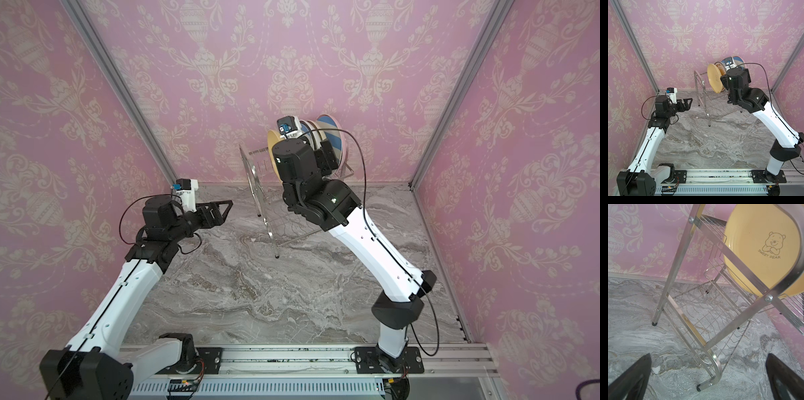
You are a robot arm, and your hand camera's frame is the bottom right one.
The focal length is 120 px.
The side of the gripper that the dish rack at 676,265 is on is the left.
The range from the camera to the dish rack at 676,265 is 24.5 cm.
